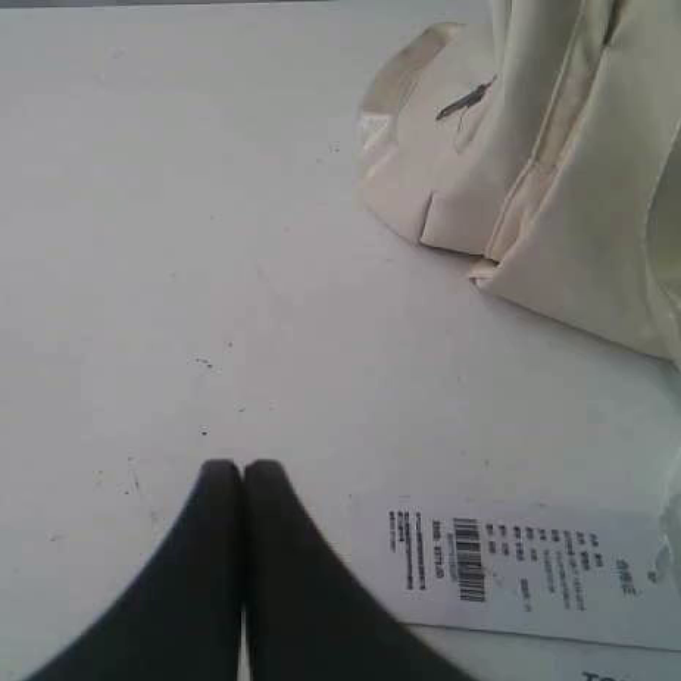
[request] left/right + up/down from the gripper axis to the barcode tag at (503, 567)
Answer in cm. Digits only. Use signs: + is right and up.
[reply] 8.9, -9.1
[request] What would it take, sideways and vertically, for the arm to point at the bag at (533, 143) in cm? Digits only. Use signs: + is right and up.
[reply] 12.6, 3.4
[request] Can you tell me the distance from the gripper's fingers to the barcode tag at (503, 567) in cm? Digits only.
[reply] 16.1
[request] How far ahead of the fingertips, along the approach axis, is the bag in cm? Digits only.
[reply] 21.6
